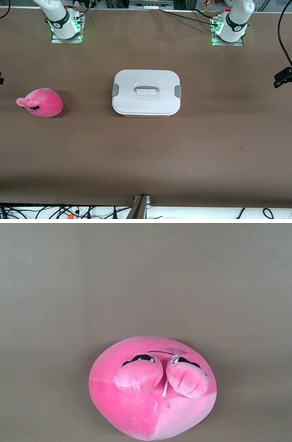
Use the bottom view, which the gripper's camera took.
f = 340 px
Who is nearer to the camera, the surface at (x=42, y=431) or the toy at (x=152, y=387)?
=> The toy at (x=152, y=387).
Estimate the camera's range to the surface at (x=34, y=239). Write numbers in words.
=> Fifty-five centimetres.
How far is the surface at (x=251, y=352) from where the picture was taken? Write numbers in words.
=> Fifty-six centimetres.
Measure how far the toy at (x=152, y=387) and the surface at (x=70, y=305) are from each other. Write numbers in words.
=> Twenty-three centimetres.
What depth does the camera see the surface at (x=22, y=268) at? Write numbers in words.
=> Fifty-six centimetres.
